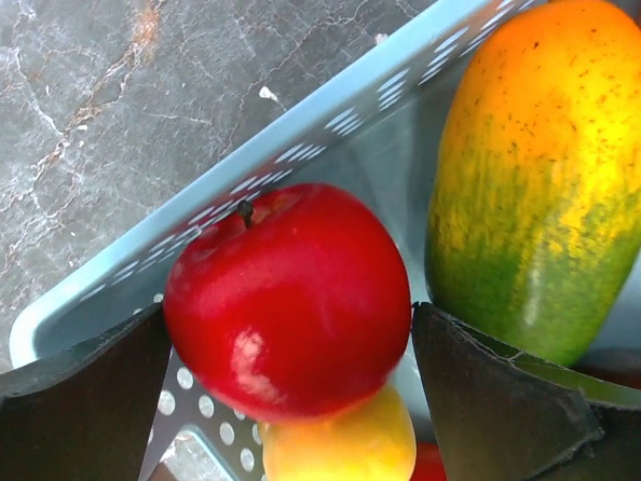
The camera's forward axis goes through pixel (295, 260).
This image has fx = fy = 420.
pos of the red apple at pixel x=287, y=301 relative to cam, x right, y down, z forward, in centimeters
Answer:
(-0.2, 1.1, 11.2)
